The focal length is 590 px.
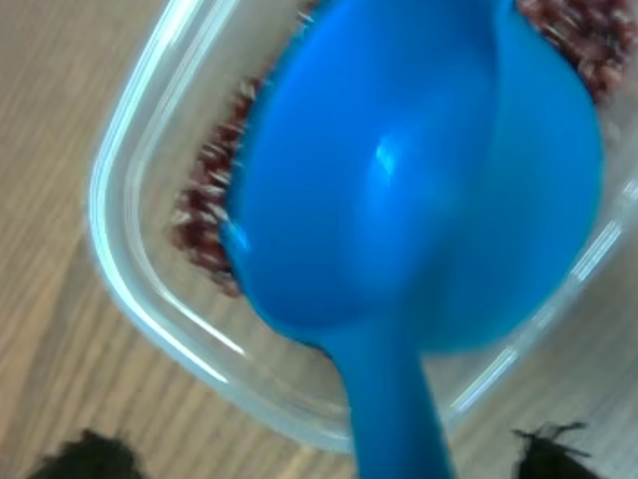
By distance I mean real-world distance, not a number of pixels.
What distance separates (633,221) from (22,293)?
23.4 centimetres

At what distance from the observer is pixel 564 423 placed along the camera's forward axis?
207 mm

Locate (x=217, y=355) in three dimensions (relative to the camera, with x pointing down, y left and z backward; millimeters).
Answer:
(44, 38, -222)

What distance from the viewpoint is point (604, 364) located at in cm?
20.2

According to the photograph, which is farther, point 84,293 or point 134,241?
point 84,293

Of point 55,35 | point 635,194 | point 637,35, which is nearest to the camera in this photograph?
point 637,35

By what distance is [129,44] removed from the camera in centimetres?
22.0

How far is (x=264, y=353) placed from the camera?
0.733 ft

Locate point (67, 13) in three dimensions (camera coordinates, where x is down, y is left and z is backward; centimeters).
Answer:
(-8.5, 9.5, -22.4)

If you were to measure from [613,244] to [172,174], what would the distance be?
0.483ft

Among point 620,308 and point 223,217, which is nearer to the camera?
point 223,217

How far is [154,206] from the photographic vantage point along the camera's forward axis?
16.7 centimetres

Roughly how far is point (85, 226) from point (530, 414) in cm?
18.3

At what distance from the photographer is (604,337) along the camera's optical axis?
0.660ft

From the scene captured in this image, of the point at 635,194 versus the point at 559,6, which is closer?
the point at 559,6

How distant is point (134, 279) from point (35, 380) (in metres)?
0.120

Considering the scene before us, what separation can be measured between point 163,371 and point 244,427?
0.039 meters

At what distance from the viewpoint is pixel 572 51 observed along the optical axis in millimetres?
161

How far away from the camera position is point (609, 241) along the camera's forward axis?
19.8 cm

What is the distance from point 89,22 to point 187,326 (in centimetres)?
12.1

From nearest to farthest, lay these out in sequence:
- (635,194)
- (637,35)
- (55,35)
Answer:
(637,35) < (635,194) < (55,35)

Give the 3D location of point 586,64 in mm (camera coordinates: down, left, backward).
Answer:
(-48, -73, -160)

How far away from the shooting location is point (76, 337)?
23.8cm
